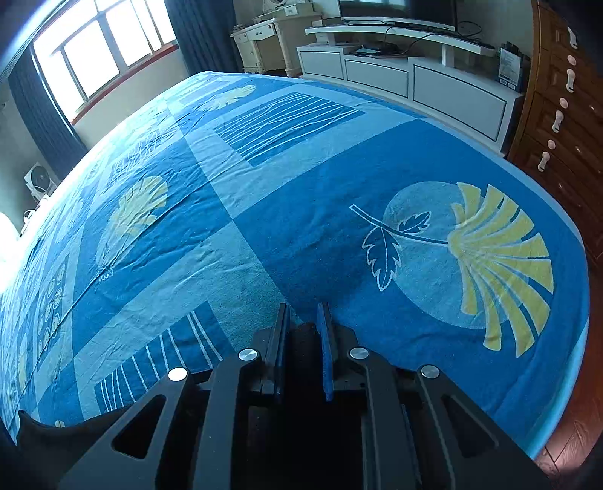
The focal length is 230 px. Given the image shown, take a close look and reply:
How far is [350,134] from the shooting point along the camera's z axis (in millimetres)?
204

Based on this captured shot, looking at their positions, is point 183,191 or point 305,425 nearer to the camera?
point 305,425

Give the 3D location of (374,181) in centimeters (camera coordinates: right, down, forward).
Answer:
(5.2, -5.3, 16.2)

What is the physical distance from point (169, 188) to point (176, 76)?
293.5 centimetres

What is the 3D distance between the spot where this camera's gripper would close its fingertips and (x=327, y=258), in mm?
36

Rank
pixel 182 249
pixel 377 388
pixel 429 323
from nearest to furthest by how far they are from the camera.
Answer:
pixel 377 388 → pixel 429 323 → pixel 182 249

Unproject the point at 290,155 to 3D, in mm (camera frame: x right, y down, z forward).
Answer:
(-13, -89, 200)

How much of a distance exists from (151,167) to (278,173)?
22.9cm

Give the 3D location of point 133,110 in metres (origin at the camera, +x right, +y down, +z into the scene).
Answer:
(-2.042, -1.698, 1.780)

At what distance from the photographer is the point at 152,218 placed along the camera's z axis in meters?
0.198

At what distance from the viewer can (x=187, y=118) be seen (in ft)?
1.206

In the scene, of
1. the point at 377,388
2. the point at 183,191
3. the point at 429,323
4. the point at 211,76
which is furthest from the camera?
the point at 211,76

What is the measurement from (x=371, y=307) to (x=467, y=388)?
0.072 meters

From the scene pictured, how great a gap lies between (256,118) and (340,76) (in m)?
1.338

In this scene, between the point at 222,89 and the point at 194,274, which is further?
the point at 222,89

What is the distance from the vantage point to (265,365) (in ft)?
0.236

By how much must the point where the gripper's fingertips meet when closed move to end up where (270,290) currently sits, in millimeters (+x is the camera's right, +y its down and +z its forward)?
(-21, -15, 2)

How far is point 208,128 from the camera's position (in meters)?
0.293

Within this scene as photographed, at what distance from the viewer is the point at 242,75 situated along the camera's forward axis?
0.514 m

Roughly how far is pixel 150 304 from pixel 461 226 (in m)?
0.227

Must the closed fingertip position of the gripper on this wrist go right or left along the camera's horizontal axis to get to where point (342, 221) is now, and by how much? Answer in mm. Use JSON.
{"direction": "right", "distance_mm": 23}

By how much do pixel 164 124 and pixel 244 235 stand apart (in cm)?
47.5

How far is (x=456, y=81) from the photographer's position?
0.616m

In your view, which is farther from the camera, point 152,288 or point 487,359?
point 152,288

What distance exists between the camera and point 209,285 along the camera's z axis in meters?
0.140

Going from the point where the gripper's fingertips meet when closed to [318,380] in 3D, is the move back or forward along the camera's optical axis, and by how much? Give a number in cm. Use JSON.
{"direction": "back", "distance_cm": 4.0}

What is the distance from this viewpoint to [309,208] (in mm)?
159
